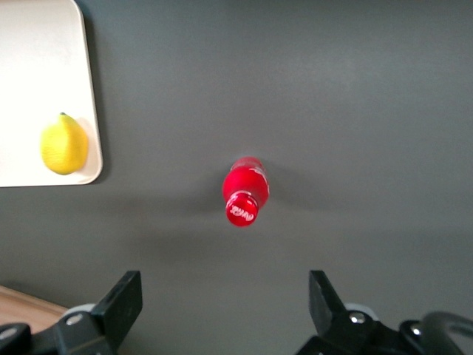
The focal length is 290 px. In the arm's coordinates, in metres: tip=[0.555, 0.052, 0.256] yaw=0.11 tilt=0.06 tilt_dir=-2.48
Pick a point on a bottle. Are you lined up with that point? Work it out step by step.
Bottle: pixel (244, 197)
Spot straight below the gripper: (243, 185)
Offset right in the picture: about 0.009 m
Offset up in the picture: about 0.026 m (measured in the arm's xy plane; from this camera angle, the point appears below the landing spot)
Picture right, in the arm's axes = (cos(yaw), sin(yaw)) = (cos(0.11), sin(0.11)) = (0.994, 0.110)
Picture up, in the arm's axes = (-sin(yaw), cos(yaw)) = (-0.110, 0.994)
Move = offset right * picture right + offset up * picture up = 0.009 * (0.994, 0.110) + 0.026 * (-0.110, 0.994) = (0.006, 0.027) m
New position = tip + move = (0.555, 0.052) + (0.006, 0.027) = (0.561, 0.079) m
Distance to move = sqrt(0.006^2 + 0.027^2) = 0.028 m
Lined up (within 0.02 m)? 0.028 >= 0.02, so no
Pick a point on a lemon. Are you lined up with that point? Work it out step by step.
Lemon: pixel (64, 142)
Spot straight below the gripper: (243, 185)
Offset right in the picture: about -0.231 m
Offset up in the picture: about 0.069 m
Picture right, in the arm's axes = (cos(yaw), sin(yaw)) = (cos(0.11), sin(0.11)) = (0.994, 0.110)
Picture up, in the arm's axes = (-sin(yaw), cos(yaw)) = (-0.110, 0.994)
Move = offset right * picture right + offset up * picture up = -0.231 * (0.994, 0.110) + 0.069 * (-0.110, 0.994) = (-0.237, 0.043) m
New position = tip + move = (0.555, 0.052) + (-0.237, 0.043) = (0.318, 0.095) m
Distance to move = sqrt((-0.237)^2 + 0.043^2) = 0.241 m
Lined up (within 0.02 m)? 0.241 >= 0.02, so no
